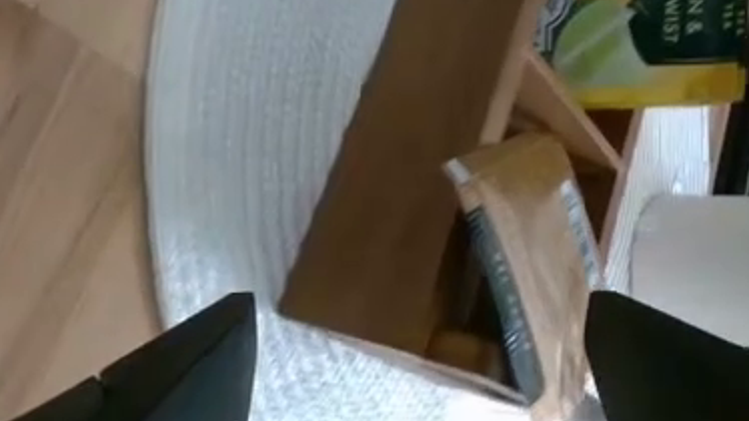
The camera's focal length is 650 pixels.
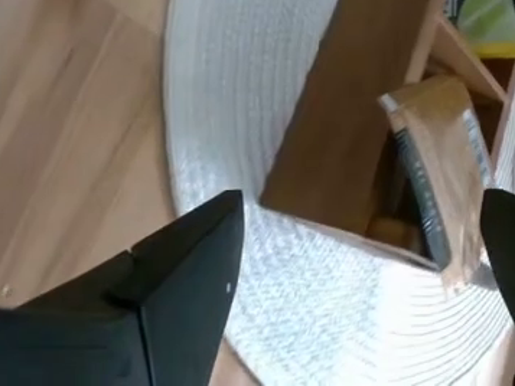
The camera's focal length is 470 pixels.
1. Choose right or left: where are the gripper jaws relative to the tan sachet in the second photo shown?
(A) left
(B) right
A
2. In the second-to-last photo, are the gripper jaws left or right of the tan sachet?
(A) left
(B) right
A
